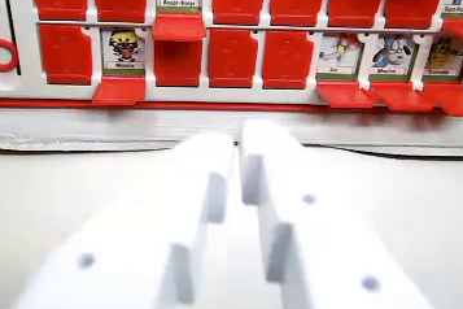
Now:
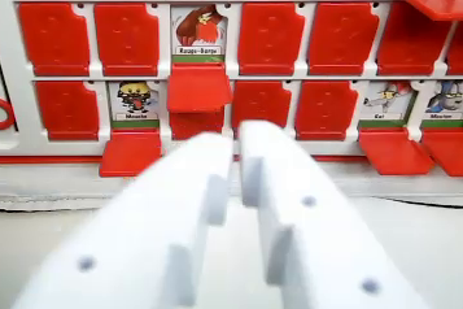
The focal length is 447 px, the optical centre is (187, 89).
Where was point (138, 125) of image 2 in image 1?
[126, 73]
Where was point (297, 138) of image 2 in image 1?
[265, 86]
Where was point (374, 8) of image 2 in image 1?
out of view
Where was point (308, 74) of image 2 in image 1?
[271, 24]
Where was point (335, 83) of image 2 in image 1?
[294, 33]
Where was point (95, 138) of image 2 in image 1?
[88, 82]
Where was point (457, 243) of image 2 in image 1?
[406, 189]
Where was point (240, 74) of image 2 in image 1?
[214, 22]
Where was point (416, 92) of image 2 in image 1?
[363, 45]
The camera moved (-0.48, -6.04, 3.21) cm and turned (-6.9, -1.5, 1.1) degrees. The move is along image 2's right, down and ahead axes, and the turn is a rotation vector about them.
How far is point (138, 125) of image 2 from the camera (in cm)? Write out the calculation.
In image 1: (126, 73)
Lens distortion: small
Corrected for the turn = (126, 73) rotated by (6.9, 1.5, -1.1) degrees = (136, 20)
Parallax in y = 20 - 125 = -105 px
Pixels from centre = 20 - 89 = -69 px
Depth = (focal length * move down - pixels from centre * move ahead) / parallax = (447 * (-6.04) - (-69) * 3.21) / (-105) = (-2699.88 - (-221.49)) / (-105) = -2478.39 / (-105) = 23.6 cm
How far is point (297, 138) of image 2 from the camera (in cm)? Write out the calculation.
In image 1: (265, 86)
Lens distortion: small
Corrected for the turn = (265, 86) rotated by (6.9, 1.5, -1.1) degrees = (277, 30)
Parallax in y = 30 - 138 = -108 px
Pixels from centre = 30 - 89 = -59 px
Depth = (focal length * move down - pixels from centre * move ahead) / parallax = (447 * (-6.04) - (-59) * 3.21) / (-108) = (-2699.88 - (-189.39)) / (-108) = -2510.49 / (-108) = 23.2 cm
